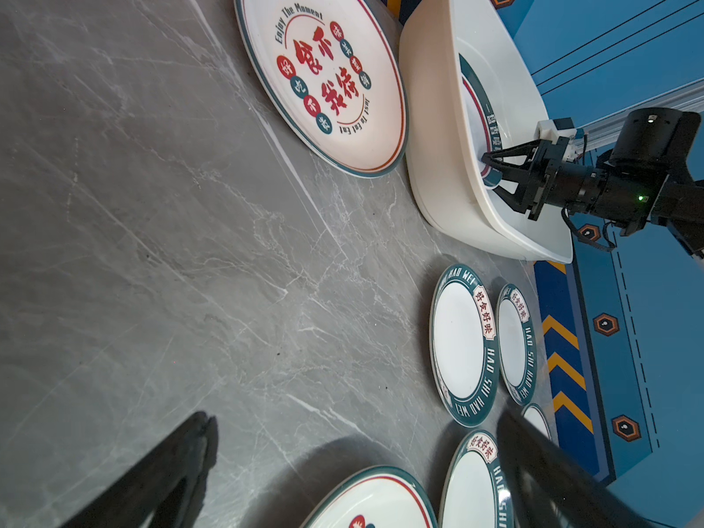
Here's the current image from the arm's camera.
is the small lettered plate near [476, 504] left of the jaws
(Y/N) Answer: N
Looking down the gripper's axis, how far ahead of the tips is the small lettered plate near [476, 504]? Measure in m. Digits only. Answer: 0.129
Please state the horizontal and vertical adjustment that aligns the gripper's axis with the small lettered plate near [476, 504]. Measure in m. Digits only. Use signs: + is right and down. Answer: (0.146, 0.315)
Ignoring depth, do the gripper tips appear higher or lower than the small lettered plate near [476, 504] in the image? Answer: higher
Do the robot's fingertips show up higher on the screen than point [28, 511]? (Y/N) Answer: Y
